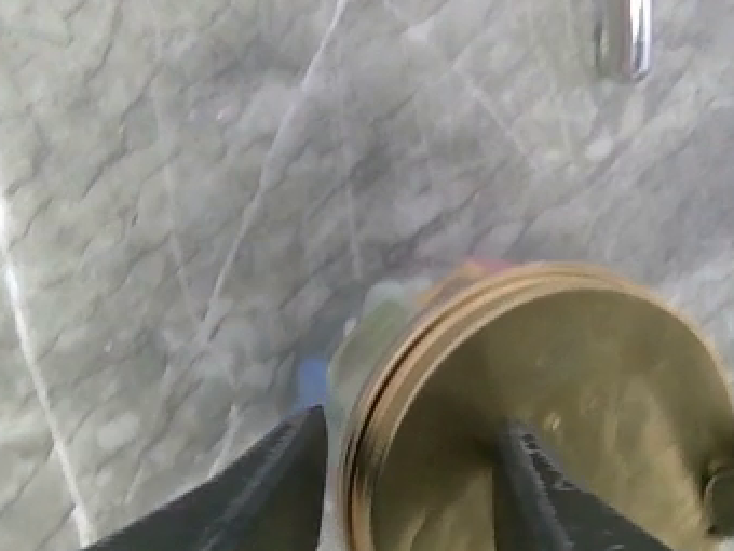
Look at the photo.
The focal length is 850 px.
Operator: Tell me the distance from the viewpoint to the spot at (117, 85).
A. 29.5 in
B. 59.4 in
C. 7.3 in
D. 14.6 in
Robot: C
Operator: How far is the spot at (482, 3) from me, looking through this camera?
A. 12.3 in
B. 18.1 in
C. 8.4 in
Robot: C
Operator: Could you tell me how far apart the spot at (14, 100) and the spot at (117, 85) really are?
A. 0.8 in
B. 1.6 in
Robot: A
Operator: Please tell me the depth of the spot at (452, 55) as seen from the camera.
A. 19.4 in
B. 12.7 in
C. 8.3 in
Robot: C
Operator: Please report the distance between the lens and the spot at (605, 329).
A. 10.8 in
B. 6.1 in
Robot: B
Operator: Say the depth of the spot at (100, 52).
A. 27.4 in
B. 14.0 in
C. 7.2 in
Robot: C
